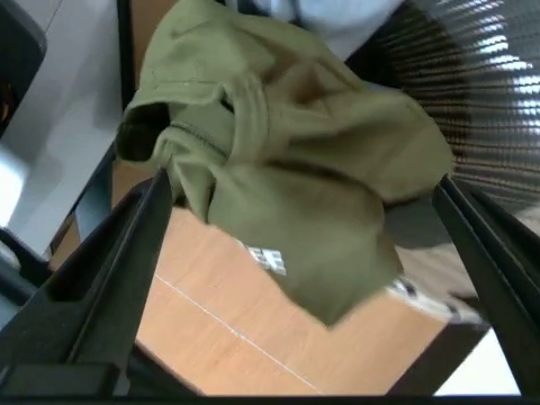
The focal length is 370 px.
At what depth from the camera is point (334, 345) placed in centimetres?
81.5

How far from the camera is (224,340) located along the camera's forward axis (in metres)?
0.771

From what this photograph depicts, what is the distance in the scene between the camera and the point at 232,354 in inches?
30.86

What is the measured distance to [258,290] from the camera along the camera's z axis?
29.75 inches

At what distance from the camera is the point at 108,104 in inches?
15.22

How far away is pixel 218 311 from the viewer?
766 mm

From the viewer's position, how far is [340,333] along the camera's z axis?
0.819 m

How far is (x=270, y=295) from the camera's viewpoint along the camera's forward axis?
766 millimetres

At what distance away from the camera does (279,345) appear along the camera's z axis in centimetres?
78.8
